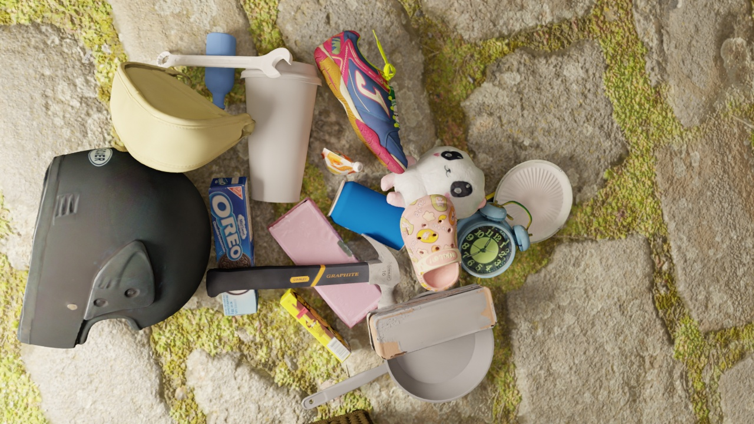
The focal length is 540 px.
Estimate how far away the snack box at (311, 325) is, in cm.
93.1
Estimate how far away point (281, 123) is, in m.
0.828
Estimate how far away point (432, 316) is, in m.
0.875
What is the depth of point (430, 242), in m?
0.838
